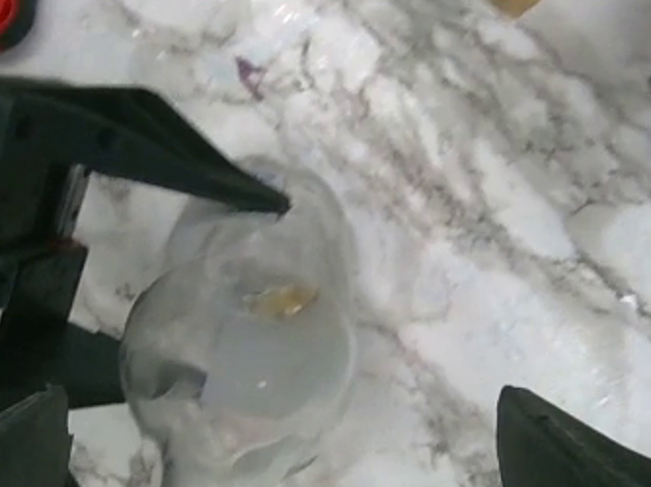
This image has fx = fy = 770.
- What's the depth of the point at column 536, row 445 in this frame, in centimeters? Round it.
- I'd say 12 centimeters.
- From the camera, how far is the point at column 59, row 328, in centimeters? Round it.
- I'd say 34 centimeters.
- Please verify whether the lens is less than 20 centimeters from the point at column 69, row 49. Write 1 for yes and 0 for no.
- 0
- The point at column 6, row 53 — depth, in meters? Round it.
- 0.44 meters, roughly.
